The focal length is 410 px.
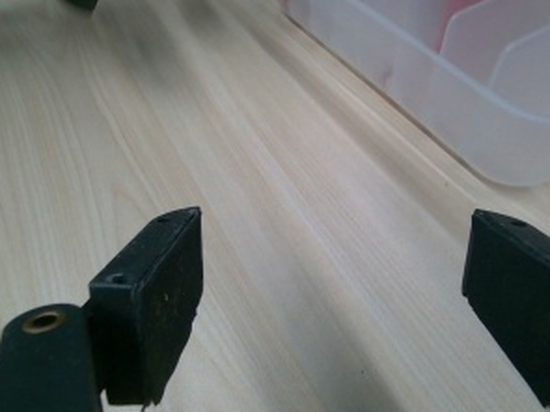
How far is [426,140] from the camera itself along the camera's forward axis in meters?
0.200

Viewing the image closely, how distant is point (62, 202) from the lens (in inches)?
8.45

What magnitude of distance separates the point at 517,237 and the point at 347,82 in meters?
0.172

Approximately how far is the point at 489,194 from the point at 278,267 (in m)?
0.100

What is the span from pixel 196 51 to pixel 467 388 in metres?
0.247

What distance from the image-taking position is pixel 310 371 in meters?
0.149

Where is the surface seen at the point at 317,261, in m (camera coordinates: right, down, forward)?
(0.019, 0.024, 0.173)

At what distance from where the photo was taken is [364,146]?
0.204 meters

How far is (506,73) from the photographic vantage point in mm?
147

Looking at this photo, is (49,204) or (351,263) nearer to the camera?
(351,263)

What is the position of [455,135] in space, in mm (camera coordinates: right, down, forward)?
(81, -32, 177)

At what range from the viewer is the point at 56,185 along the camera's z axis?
0.728ft

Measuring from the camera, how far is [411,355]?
5.76 inches

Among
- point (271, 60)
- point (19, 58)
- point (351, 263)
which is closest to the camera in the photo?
point (351, 263)

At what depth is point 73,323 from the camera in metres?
0.064

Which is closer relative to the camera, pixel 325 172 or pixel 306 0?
pixel 325 172

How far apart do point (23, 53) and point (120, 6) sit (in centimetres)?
8.0

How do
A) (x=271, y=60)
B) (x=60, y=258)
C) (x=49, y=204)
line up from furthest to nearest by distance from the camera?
(x=271, y=60)
(x=49, y=204)
(x=60, y=258)

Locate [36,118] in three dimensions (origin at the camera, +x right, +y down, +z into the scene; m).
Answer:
(-0.148, -0.055, 0.257)

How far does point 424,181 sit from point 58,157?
7.83 inches

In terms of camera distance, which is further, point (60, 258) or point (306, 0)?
point (306, 0)

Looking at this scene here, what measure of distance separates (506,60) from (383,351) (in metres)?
0.115

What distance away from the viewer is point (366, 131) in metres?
0.210
